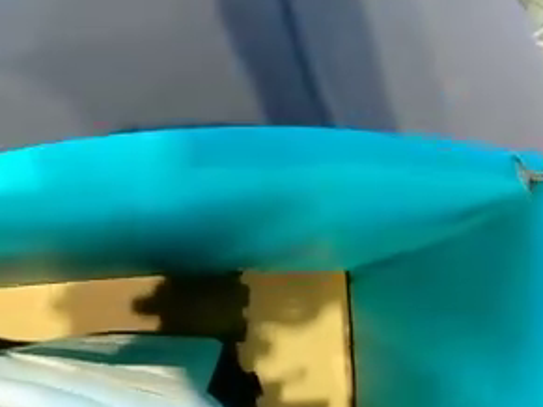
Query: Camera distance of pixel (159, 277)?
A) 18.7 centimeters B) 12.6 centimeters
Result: A)
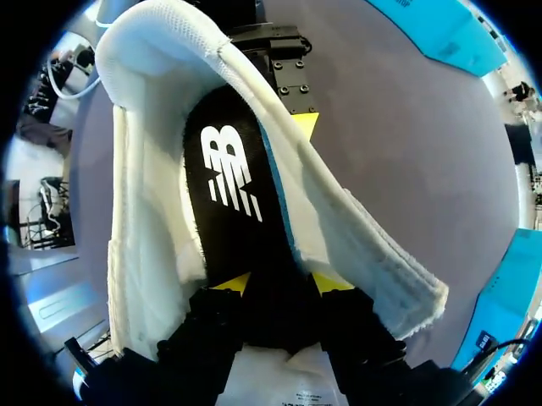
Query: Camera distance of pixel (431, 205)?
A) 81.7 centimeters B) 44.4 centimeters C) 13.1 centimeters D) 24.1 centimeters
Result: C)
